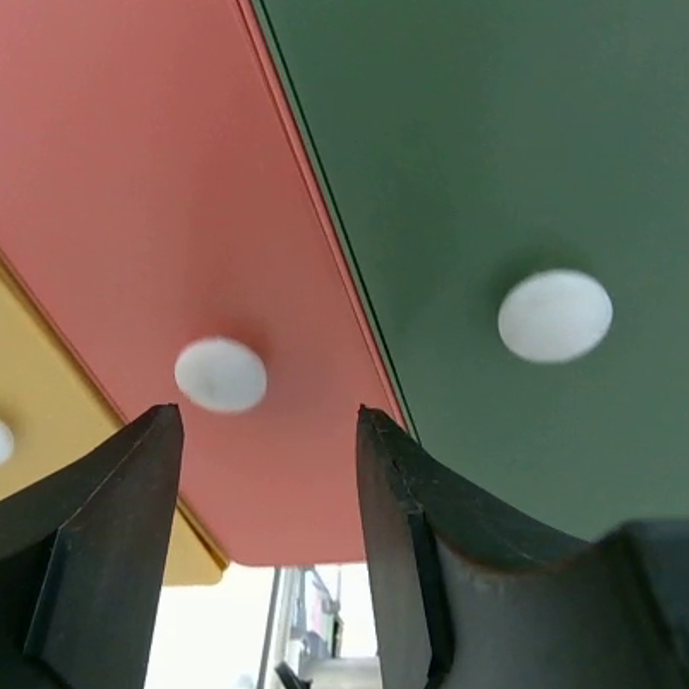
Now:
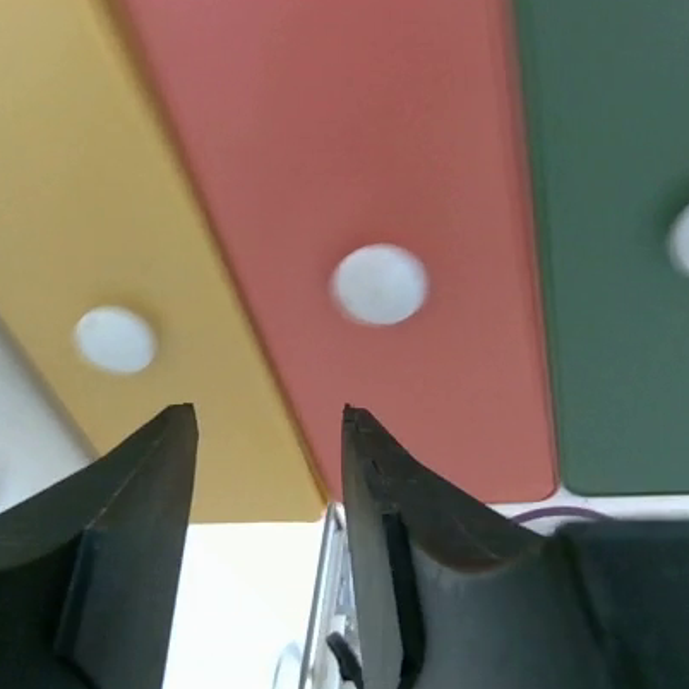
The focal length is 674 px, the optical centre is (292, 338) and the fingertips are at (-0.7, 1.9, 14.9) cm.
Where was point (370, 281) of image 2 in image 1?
[209, 373]
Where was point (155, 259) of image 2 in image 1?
out of view
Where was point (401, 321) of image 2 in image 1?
[248, 409]
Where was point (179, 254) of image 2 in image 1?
[18, 356]
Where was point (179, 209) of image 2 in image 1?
[7, 316]
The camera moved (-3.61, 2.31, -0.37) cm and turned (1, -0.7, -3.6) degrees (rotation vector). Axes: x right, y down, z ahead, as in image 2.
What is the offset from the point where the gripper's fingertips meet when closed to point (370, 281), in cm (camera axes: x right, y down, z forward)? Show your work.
Same point in image 1: (209, 373)
Lens distortion: small
Corrected for the turn = (209, 373) rotated by (-1, 0.7, 3.6) degrees = (215, 380)
Disparity in x = 215 - 370 = -155 px
Pixels from centre = 215 - 292 = -77 px
Depth = (focal length · move right - pixels from centre · move ahead) / disparity = (674 · (-3.61) - (-77) · (-0.37)) / (-155) = (-2433.14 - 28.49) / (-155) = -2461.63 / (-155) = 15.9 cm
Right of the camera = (x - centre x) · depth / focal length = (370 - 292) · 15.9 / 674 = 1.8 cm
Down from the camera = (y - centre y) · depth / focal length = (281 - 338) · 15.9 / 674 = -1.3 cm
Offset = (right, down, depth) - fingertips = (1.8, -1.3, 15.9) - (-0.7, 1.9, 14.9) = (2.5, -3.2, 1.0) cm
Between the fingers? no
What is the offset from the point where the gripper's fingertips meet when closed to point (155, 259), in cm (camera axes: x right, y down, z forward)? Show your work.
Same point in image 1: out of view, so can't triangulate
Depth ≈ 16.6 cm
Right of the camera = (x - centre x) · depth / focal length = (155 - 292) · 16.6 / 674 = -3.4 cm
Down from the camera = (y - centre y) · depth / focal length = (259 - 338) · 16.6 / 674 = -1.9 cm
Offset = (right, down, depth) - fingertips = (-3.4, -1.9, 16.6) - (-0.7, 1.9, 14.9) = (-2.7, -3.8, 1.7) cm
Between the fingers? no
